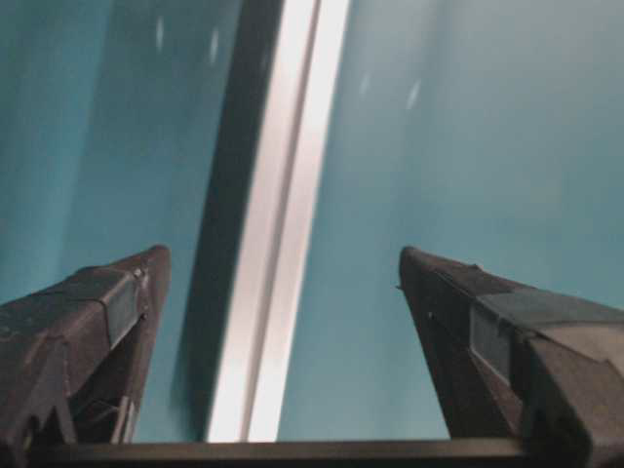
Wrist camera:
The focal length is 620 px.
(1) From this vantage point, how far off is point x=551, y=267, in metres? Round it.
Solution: 0.36 metres.
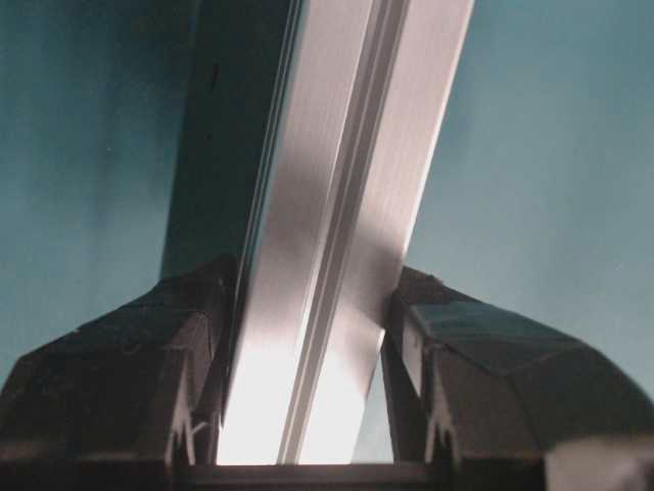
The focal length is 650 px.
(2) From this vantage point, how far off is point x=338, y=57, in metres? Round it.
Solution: 0.11 metres.
